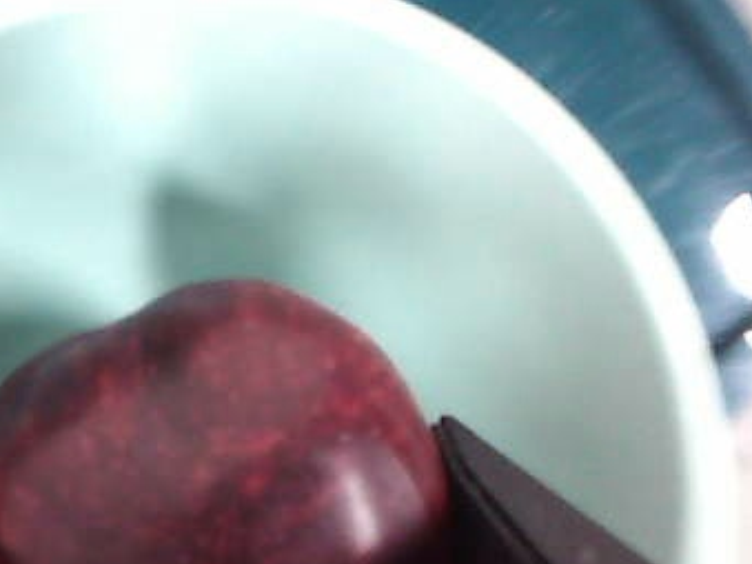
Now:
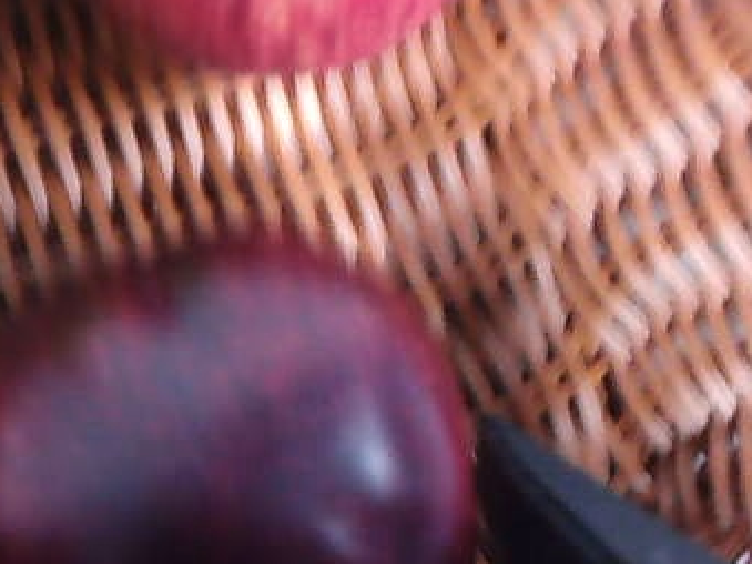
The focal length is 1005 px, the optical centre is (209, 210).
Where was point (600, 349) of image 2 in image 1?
out of view
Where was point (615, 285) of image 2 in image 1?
out of view
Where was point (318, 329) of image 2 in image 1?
moved
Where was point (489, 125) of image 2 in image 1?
out of view
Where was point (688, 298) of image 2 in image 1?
out of view
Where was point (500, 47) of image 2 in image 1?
out of view
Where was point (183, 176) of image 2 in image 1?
out of view
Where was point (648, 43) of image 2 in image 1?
out of view
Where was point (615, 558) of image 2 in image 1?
on the gripper
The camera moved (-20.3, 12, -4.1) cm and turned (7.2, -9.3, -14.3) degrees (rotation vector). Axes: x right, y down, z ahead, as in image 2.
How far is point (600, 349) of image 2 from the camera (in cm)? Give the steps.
Same point in image 1: out of view, so can't triangulate
Depth ≈ 16.1 cm
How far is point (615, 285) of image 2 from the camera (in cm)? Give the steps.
Same point in image 1: out of view, so can't triangulate
Depth ≈ 15.6 cm
